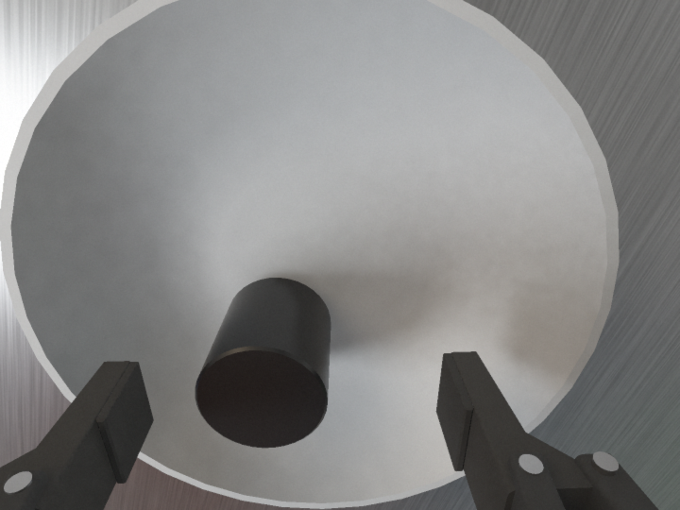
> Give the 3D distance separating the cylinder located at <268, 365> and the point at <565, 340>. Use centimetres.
approx. 8.9cm
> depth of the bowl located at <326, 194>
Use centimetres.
approx. 14.3cm
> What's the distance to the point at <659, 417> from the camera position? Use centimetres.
approx. 18.9cm
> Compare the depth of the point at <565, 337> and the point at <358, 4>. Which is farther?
the point at <565, 337>
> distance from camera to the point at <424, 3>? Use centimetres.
approx. 9.1cm
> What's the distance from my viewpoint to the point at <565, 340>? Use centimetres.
approx. 13.3cm
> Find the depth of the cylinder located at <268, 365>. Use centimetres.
approx. 12.0cm
